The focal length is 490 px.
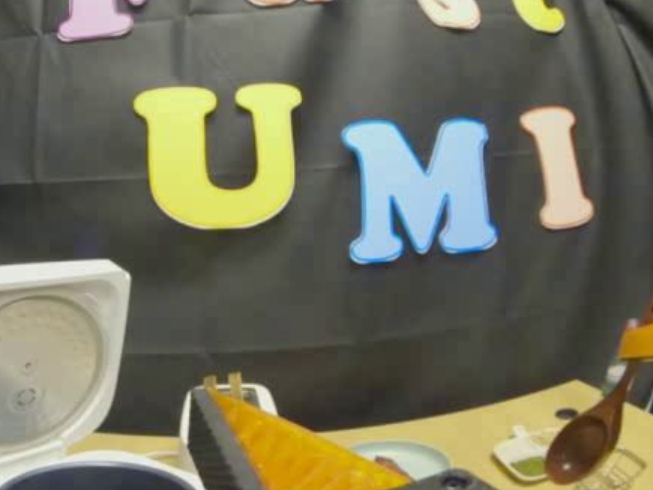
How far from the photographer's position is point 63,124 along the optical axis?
2.896 feet

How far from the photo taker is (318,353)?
3.200ft

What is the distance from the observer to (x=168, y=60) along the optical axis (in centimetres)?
93.4

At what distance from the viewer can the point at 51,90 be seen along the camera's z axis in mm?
882

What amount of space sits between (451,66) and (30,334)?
1.033 metres

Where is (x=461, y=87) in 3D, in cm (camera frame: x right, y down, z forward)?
(34.6, -37.0, 103.6)

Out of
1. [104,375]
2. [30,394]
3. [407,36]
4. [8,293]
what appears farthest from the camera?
[407,36]

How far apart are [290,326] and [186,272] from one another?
24.6 cm

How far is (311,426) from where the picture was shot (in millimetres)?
980

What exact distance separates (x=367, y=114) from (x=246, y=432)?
3.116 feet

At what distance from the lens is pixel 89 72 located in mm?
901

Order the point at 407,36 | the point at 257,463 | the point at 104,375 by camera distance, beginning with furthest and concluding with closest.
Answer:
the point at 407,36 > the point at 104,375 > the point at 257,463

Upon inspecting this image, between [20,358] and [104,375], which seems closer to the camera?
[20,358]

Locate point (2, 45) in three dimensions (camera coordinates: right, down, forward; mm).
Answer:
(-736, -559, 861)

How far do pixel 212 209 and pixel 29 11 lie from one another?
0.736 meters

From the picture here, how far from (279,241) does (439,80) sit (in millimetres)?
544

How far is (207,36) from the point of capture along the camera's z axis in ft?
3.110

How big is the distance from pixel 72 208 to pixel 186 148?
28.2cm

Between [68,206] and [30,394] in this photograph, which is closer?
[30,394]

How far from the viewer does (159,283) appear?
917 mm

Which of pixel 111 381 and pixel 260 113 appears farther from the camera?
pixel 260 113

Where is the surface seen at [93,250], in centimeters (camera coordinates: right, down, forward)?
(-46.9, 1.7, 89.0)

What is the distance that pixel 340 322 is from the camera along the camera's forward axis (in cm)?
98.1
